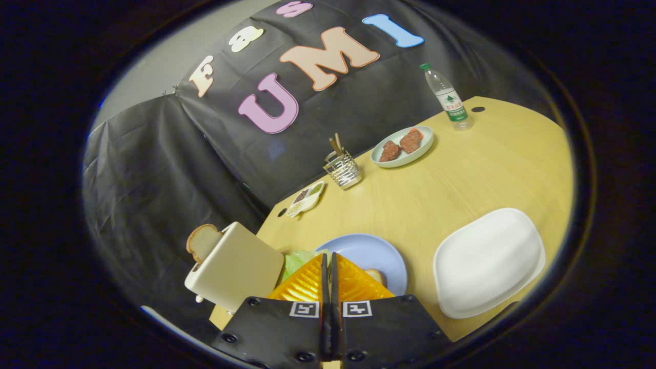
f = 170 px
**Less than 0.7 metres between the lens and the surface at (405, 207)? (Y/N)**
Y.

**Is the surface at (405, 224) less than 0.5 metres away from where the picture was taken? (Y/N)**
Y.

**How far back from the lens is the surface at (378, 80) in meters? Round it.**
~0.56 metres.

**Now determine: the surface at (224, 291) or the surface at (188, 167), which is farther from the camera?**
The surface at (188, 167).

